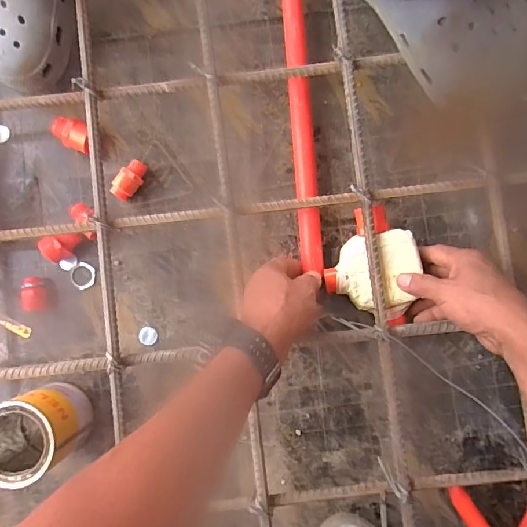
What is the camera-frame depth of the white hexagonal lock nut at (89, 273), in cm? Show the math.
Edges: (83, 261), (83, 291)
True size across the line of sight ≈ 3.6 cm
Size in the image = 291 − 261 = 30 px
Focal length ≈ 440 px
Depth = focal length × true size / size in the image = 440 × 3.6 / 30 = 52.8 cm
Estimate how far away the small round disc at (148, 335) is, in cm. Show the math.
Edges: (148, 326), (148, 346)
True size across the line of sight ≈ 2.5 cm
Size in the image = 346 − 326 = 20 px
Depth = focal length × true size / size in the image = 440 × 2.5 / 20 = 55.0 cm
